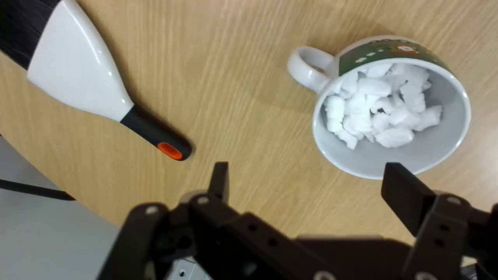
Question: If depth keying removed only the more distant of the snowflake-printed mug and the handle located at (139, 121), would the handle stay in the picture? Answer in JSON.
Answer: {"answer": "no"}

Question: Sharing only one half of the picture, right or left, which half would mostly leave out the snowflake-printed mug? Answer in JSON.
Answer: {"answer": "left"}

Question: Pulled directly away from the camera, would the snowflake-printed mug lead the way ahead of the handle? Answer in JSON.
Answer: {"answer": "no"}

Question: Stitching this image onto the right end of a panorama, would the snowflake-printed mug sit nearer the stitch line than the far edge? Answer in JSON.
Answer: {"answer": "no"}

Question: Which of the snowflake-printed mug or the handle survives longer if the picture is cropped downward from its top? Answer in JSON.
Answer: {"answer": "the handle"}

